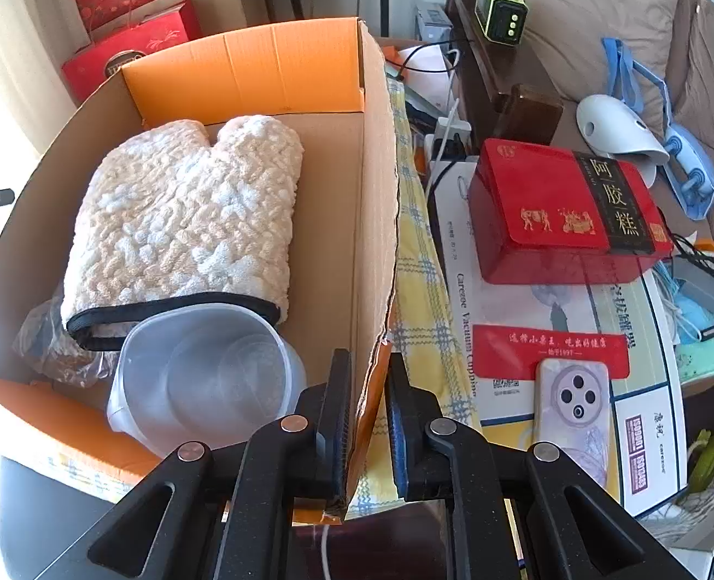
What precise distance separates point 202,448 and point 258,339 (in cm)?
7.3

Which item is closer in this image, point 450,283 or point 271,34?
point 271,34

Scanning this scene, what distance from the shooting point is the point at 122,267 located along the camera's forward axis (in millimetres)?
147

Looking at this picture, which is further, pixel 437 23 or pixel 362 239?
pixel 437 23

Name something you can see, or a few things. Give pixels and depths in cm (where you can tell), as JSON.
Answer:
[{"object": "clear plastic tub", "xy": [204, 379]}, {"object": "red tin", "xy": [566, 211], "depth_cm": 23.5}, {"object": "crumpled plastic bag", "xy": [41, 341]}, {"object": "cream oven mitt", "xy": [182, 227], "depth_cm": 16.8}, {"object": "sofa", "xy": [592, 7]}, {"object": "phone", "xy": [574, 412], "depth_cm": 22.2}]

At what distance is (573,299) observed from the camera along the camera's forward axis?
281 millimetres

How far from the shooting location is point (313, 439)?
0.077 m

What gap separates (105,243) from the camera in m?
0.148

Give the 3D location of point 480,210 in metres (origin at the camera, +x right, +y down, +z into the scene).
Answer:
(0.113, -0.072, 0.288)

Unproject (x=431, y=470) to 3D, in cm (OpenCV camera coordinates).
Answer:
(1.7, 4.3, 7.0)

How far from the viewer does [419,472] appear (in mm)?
70

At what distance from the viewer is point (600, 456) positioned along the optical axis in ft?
0.661

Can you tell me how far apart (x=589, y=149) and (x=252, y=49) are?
2.014 ft

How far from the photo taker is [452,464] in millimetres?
67

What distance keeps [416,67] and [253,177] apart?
0.587 metres

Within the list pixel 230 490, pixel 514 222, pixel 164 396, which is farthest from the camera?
pixel 514 222

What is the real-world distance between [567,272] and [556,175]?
8.9 cm

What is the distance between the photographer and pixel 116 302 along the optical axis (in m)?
0.139
